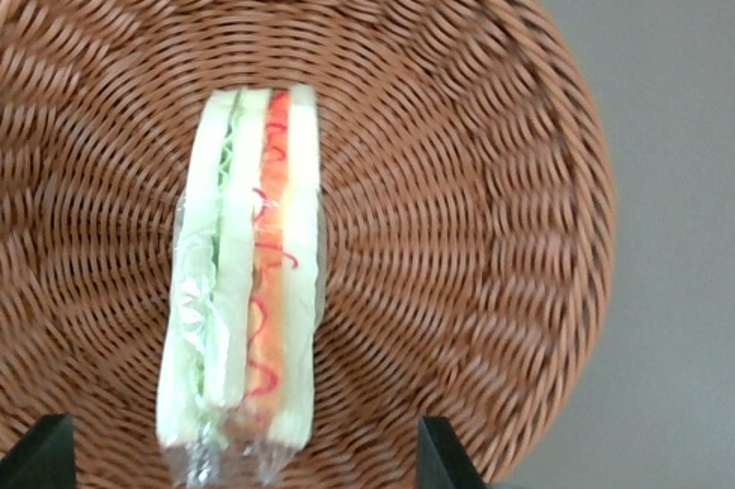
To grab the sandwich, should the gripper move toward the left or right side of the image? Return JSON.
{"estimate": "left"}

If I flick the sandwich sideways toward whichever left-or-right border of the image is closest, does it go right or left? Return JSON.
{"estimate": "left"}

